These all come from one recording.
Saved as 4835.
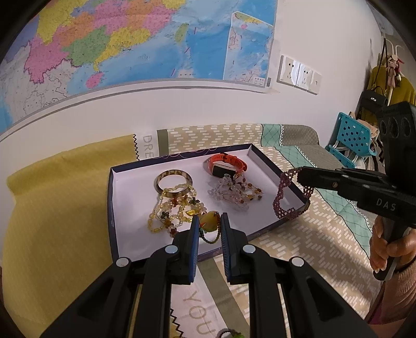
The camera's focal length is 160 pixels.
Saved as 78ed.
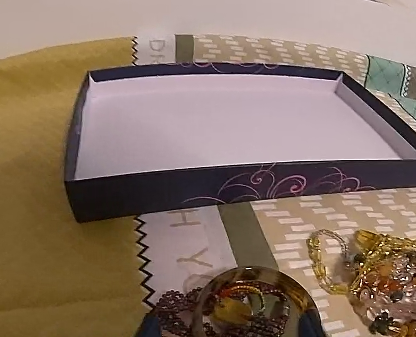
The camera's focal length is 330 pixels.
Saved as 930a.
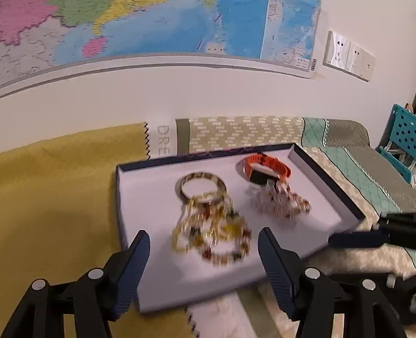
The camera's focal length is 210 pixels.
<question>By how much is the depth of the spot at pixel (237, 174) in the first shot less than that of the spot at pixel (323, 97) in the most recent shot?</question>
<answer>0.163 metres</answer>
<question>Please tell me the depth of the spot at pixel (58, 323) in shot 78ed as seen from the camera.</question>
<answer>0.133 metres</answer>
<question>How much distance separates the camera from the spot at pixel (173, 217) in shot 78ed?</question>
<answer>0.197 metres</answer>
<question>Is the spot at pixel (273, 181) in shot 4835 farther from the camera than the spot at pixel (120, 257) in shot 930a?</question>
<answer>yes</answer>
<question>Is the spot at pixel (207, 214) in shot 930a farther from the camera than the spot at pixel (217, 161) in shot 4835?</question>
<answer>no</answer>
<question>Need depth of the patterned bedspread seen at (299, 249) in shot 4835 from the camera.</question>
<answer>0.195 metres</answer>
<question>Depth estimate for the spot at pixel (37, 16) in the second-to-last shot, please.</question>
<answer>0.340 metres</answer>
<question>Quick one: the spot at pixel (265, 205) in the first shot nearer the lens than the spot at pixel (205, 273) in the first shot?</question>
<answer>no</answer>
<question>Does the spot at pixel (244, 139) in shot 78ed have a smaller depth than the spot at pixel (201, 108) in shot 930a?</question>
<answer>yes</answer>
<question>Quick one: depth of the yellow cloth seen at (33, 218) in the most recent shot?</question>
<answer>0.199 metres</answer>
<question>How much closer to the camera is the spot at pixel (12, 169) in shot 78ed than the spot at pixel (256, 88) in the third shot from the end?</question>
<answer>0.131 metres</answer>
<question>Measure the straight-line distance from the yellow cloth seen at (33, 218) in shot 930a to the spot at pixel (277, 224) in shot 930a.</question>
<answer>0.322 metres</answer>
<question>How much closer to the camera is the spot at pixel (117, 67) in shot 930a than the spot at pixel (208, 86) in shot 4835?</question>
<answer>0.053 metres</answer>
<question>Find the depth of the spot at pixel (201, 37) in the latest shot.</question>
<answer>0.278 metres</answer>
